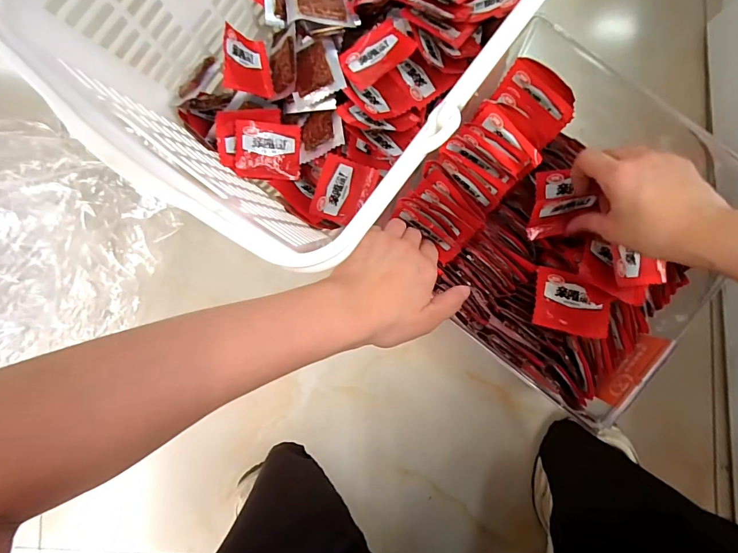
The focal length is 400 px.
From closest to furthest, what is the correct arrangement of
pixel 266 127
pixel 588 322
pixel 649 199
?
1. pixel 649 199
2. pixel 588 322
3. pixel 266 127

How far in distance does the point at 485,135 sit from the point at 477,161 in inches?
1.06

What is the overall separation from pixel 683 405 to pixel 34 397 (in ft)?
1.92

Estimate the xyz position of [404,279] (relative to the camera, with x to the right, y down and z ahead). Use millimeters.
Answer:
(26, 2, 291)

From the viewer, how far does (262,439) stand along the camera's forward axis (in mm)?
483

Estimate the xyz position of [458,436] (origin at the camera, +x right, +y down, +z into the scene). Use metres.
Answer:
(0.105, 0.188, 0.466)

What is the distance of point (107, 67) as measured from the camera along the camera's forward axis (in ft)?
1.11

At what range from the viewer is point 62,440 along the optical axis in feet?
0.56

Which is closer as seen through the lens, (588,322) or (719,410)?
(588,322)

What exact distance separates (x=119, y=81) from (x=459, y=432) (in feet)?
1.63

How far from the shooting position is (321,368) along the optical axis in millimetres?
479

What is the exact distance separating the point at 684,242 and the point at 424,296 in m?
0.19

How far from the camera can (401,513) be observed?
466 millimetres

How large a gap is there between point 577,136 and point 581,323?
19.2 centimetres

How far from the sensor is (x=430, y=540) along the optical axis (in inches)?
18.09

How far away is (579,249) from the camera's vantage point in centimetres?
38.0

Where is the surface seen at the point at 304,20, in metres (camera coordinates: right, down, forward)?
(-0.064, -0.256, 0.395)

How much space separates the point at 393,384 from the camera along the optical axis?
0.47 metres

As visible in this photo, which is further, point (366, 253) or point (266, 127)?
point (266, 127)

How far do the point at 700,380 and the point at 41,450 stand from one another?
23.35 inches

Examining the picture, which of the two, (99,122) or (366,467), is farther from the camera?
(366,467)

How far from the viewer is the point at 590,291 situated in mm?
374

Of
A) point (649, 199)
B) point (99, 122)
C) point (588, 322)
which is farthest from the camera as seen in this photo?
point (588, 322)
